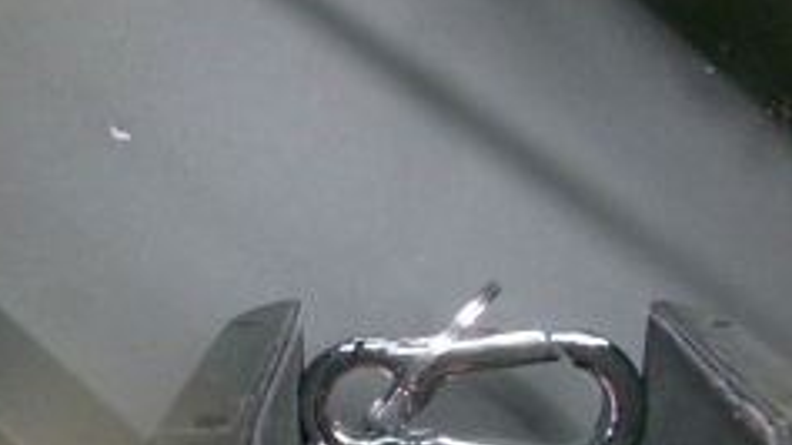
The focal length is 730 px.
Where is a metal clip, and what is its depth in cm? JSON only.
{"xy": [422, 359], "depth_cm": 9.5}
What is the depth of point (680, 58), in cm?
14.8
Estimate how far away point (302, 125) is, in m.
0.144
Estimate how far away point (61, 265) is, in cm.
14.0
